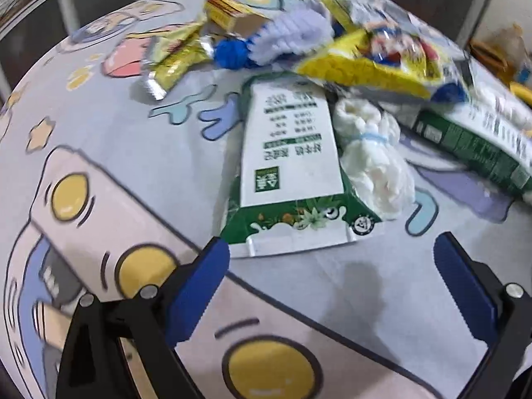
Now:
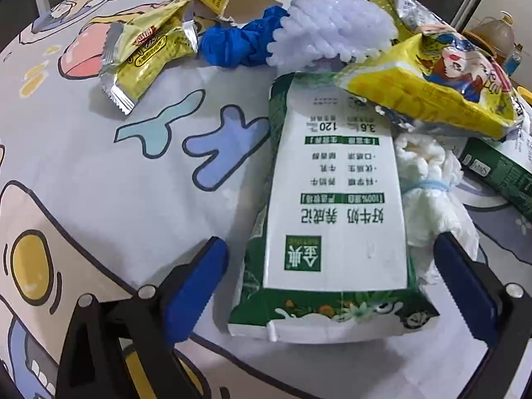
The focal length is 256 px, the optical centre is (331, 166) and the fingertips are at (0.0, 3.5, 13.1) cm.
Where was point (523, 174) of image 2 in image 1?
[474, 137]
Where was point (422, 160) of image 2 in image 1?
[360, 119]
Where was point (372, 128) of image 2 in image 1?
[311, 96]
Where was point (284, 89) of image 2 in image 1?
[253, 78]
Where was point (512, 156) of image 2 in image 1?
[463, 123]
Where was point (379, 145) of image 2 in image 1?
[317, 106]
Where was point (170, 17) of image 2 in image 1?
[191, 33]
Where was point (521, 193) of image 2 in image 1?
[477, 156]
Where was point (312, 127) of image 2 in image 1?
[268, 102]
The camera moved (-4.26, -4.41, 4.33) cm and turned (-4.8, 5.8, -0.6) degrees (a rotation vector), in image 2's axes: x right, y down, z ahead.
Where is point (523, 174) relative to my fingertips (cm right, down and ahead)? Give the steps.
Same point in image 1: (474, 137)
Lens distortion: too large to triangulate
Estimated depth ≈ 14.9 cm
Right of the camera ≈ 14.2 cm
Down from the camera ≈ 0.6 cm
Offset = (right, down, depth) − fingertips = (14.2, 0.6, 14.9) − (0.0, 3.5, 13.1) = (14.2, -2.9, 1.8) cm
Between the fingers? no
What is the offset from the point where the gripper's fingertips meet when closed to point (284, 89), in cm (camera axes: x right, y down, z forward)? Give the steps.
Same point in image 1: (253, 78)
Lens distortion: too large to triangulate
Estimated depth ≈ 13.0 cm
Right of the camera ≈ -2.5 cm
Down from the camera ≈ -4.1 cm
Offset = (right, down, depth) − fingertips = (-2.5, -4.1, 13.0) − (0.0, 3.5, 13.1) = (-2.5, -7.6, -0.1) cm
Between the fingers? no
